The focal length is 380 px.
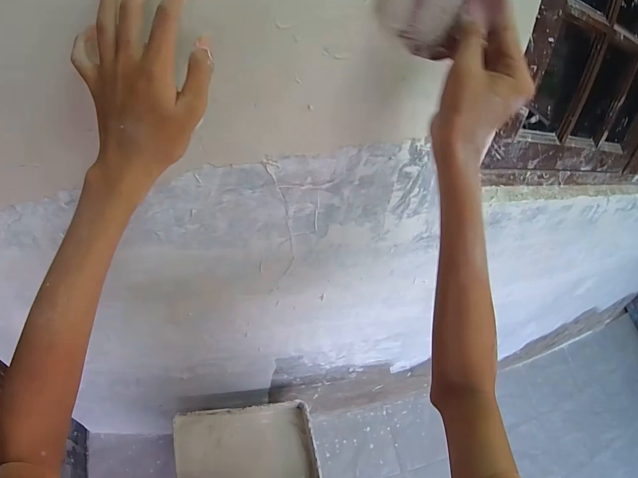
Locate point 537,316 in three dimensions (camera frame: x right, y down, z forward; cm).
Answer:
(75.3, 27.3, 112.8)

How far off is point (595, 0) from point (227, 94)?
0.54 m

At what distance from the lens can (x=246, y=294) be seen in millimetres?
593

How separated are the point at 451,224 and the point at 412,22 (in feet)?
0.57

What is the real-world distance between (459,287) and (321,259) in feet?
0.89

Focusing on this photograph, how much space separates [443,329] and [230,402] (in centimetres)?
85.9

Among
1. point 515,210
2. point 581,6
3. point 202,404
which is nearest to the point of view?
point 581,6

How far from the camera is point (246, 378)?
0.90 m

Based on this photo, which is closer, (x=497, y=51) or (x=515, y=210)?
(x=497, y=51)

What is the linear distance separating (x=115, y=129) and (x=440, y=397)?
1.238ft

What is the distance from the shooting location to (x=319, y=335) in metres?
0.78

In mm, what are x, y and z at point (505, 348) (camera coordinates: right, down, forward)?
(736, 433, 1315)

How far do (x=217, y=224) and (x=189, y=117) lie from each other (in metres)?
0.22

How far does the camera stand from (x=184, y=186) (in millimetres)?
399

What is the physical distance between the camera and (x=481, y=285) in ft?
1.01

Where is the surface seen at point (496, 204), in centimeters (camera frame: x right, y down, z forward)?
(28.3, -4.9, 55.5)

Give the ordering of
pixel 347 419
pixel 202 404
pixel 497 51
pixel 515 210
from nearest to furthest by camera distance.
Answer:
pixel 497 51
pixel 515 210
pixel 202 404
pixel 347 419

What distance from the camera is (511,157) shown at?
533mm

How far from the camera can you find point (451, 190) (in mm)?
288

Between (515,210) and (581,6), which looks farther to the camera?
(515,210)

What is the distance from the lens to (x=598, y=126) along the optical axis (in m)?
0.55

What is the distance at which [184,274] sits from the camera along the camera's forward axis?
0.52 m
